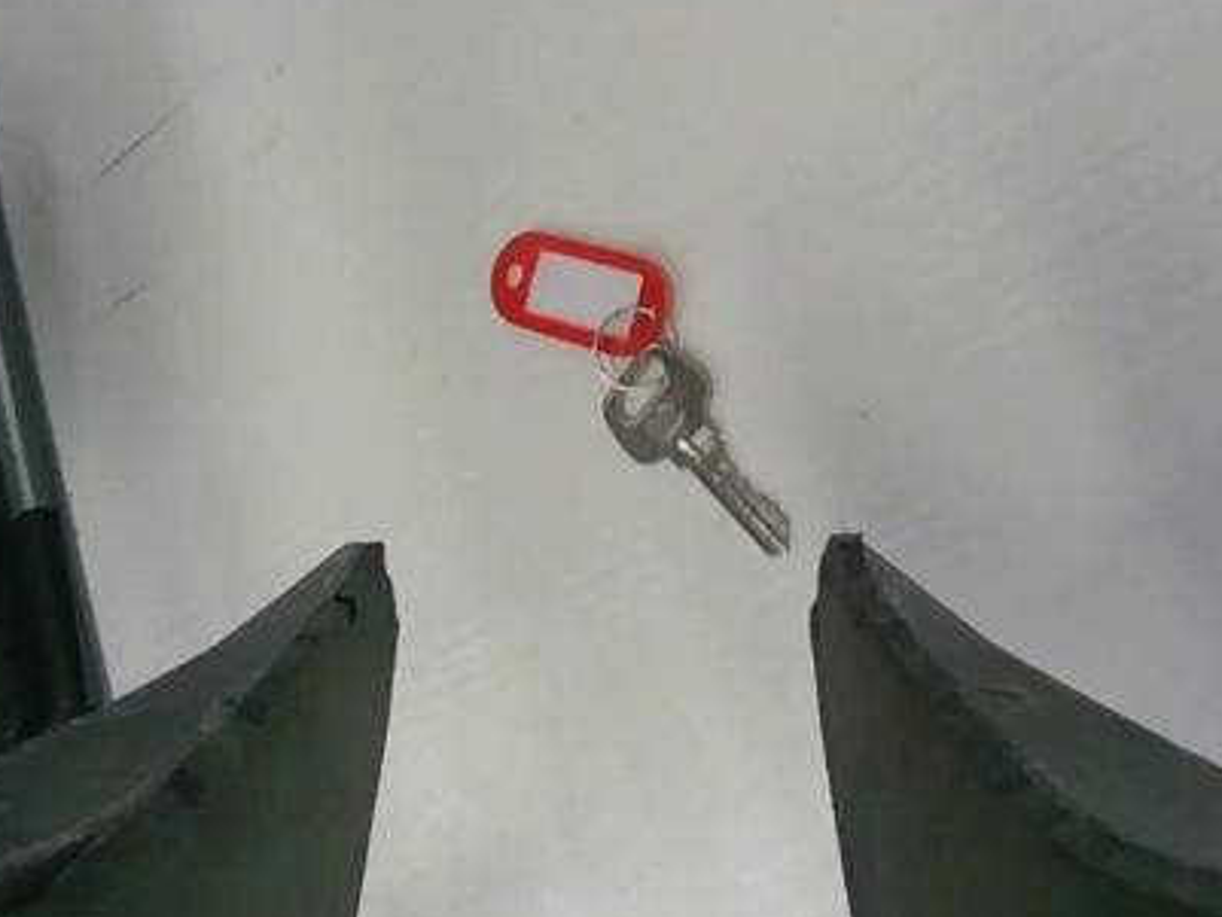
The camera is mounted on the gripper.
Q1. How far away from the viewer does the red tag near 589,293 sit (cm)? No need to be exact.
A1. Its depth is about 29cm.

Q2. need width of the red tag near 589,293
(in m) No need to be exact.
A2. roughly 0.02m

